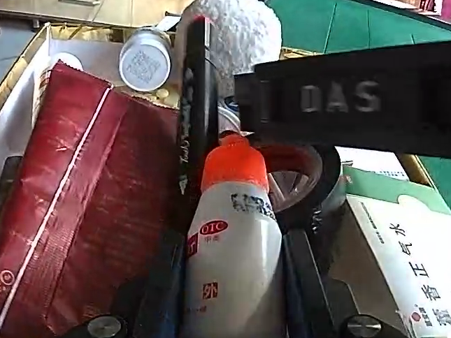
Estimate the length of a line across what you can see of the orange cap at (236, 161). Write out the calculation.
Real size ≈ 1.9 cm
Edges: (204, 162), (264, 161)
Size in the image = √((264 - 204)² + (162 - 161)²) = 60 px
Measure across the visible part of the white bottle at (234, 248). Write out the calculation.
Real size ≈ 2.4 cm
Edges: (187, 248), (280, 248)
Size in the image = 280 - 187 = 93 px
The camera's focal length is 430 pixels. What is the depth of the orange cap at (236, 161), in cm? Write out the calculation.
Depth = focal length · real size / size in the image = 430 · 1.9 / 60 = 13.6 cm
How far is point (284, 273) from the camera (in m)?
0.11
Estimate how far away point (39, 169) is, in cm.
12.5
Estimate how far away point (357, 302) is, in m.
0.13
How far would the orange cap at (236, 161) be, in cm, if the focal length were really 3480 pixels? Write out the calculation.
Depth = focal length · real size / size in the image = 3480 · 1.9 / 60 = 110.2 cm
